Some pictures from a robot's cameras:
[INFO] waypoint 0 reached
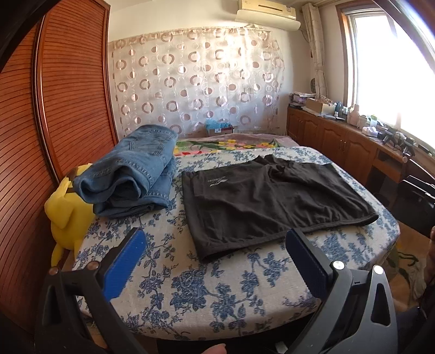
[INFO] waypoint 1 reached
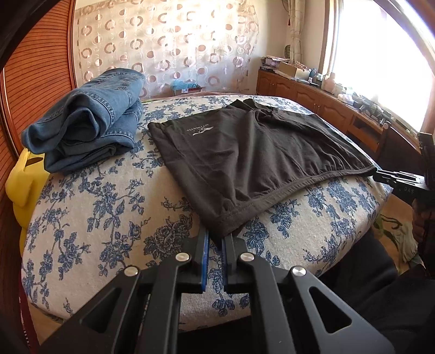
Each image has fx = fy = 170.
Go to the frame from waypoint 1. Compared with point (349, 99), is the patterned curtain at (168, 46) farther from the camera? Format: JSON {"value": true}
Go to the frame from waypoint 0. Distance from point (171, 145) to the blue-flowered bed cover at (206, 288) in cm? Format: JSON {"value_cm": 32.7}
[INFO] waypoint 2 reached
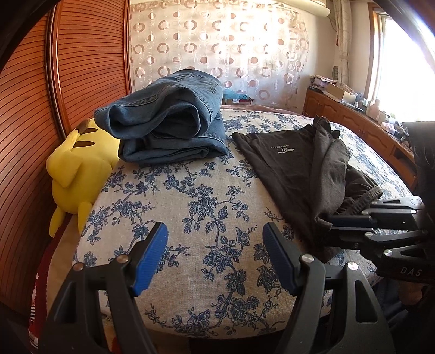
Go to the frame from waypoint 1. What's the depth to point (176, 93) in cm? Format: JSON {"value_cm": 170.8}
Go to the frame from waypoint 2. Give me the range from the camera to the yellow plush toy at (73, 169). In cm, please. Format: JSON {"value_cm": 34.8}
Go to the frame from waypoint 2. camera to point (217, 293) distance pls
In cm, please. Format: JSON {"value_cm": 11.3}
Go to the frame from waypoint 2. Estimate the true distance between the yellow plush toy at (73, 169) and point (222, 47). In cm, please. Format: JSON {"value_cm": 198.6}
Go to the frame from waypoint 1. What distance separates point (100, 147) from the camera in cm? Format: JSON {"value_cm": 19.2}
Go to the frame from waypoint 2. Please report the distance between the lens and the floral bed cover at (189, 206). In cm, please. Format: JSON {"value_cm": 18.3}
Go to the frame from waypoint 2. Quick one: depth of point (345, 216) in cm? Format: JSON {"value_cm": 11.4}
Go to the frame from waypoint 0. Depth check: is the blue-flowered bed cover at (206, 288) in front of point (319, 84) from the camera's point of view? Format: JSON {"value": true}
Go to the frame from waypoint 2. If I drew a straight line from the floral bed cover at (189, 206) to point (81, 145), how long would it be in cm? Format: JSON {"value_cm": 52.1}
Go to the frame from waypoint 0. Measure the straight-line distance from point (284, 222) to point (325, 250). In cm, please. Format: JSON {"value_cm": 8.8}
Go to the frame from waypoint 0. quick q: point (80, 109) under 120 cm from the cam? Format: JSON {"value": true}
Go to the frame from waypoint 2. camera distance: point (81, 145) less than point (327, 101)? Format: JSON {"value": true}
